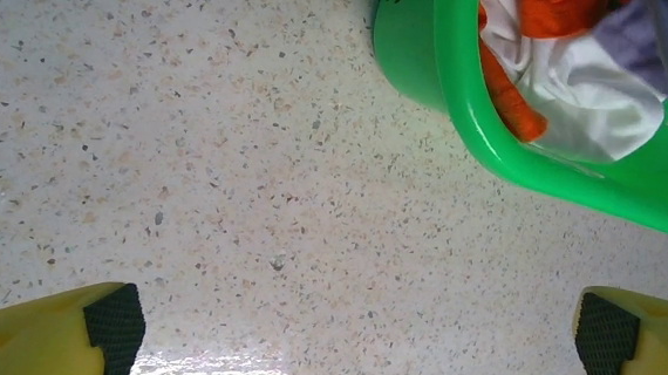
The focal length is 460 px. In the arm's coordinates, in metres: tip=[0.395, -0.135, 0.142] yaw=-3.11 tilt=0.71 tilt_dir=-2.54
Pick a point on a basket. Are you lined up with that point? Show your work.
Basket: pixel (665, 186)
Going straight down, the gripper lands at: (183, 191)
Error right in the picture ≈ 0.256 m
Error up in the picture ≈ -0.015 m
Picture right, in the arm's axes = (cos(yaw), sin(yaw)) = (cos(-3.11), sin(-3.11)) = (-1.000, -0.032)
Picture up, in the arm's axes = (-sin(yaw), cos(yaw)) = (0.032, -1.000)
Move = error right × picture right + error up × picture up = 0.256 × (-1.000, -0.032) + (-0.015) × (0.032, -1.000) = (-0.256, 0.007) m
New position = tip + move = (0.395, -0.135) + (-0.256, 0.007) = (0.139, -0.128) m
Distance to move = √((-0.256)² + 0.007²) = 0.256 m
Lined up (within 0.02 m)? 0.256 ≥ 0.02, so no
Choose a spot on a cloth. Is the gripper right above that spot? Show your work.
Cloth: pixel (601, 111)
Going straight down, the gripper lands at: (183, 191)
Error right in the picture ≈ 0.208 m
Error up in the picture ≈ 0.030 m
Picture right, in the arm's axes = (cos(yaw), sin(yaw)) = (cos(-3.11), sin(-3.11)) = (-1.000, -0.032)
Picture up, in the arm's axes = (-sin(yaw), cos(yaw)) = (0.032, -1.000)
Move = error right × picture right + error up × picture up = 0.208 × (-1.000, -0.032) + 0.030 × (0.032, -1.000) = (-0.207, -0.037) m
New position = tip + move = (0.395, -0.135) + (-0.207, -0.037) = (0.188, -0.172) m
Distance to move = √((-0.207)² + (-0.037)²) = 0.210 m
Lined up (within 0.02 m)? 0.210 ≥ 0.02, so no
